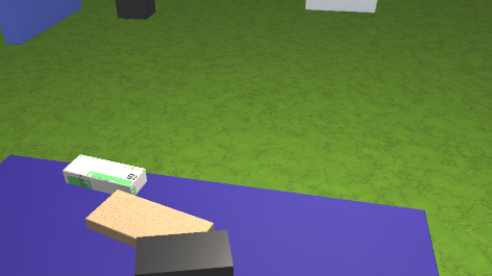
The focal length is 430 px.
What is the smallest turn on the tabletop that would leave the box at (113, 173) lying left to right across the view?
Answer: 17 degrees
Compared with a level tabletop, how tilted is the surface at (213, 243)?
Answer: 0 degrees
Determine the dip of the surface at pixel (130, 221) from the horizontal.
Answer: 0 degrees
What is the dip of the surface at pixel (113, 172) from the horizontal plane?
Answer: 0 degrees
